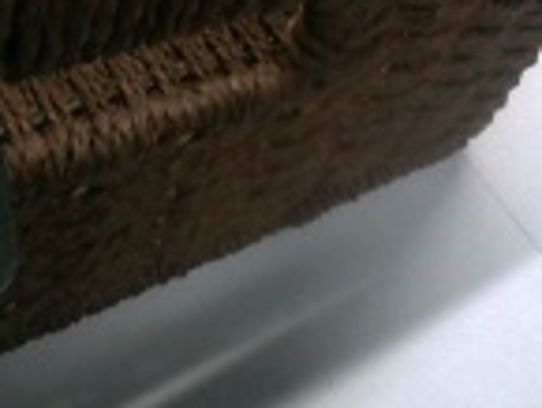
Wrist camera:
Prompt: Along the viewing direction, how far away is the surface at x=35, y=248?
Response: about 15.3 centimeters

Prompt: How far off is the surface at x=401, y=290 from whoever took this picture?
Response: about 21.6 centimeters

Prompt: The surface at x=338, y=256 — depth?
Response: about 21.7 centimeters

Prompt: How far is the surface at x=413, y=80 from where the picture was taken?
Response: about 18.2 centimeters

